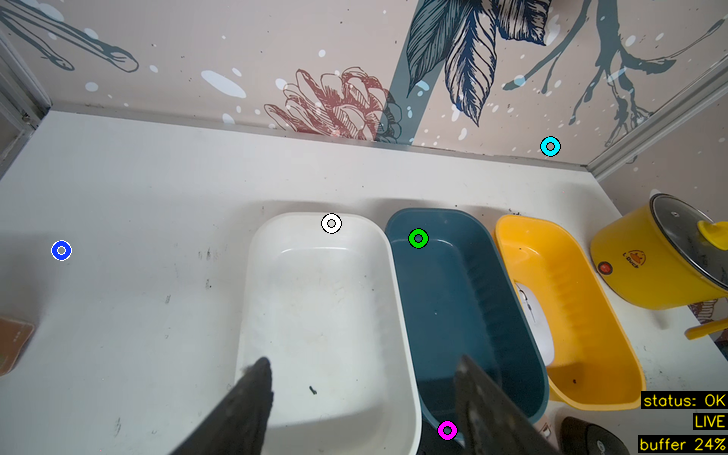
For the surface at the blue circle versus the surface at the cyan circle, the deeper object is the surface at the cyan circle.
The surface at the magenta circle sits 23.5 cm from the camera.
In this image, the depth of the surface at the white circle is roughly 33.1 cm.
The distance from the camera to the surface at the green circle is 40.8 cm.
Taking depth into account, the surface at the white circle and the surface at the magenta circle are 23.4 cm apart.
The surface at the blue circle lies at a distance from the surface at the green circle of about 44.4 cm.
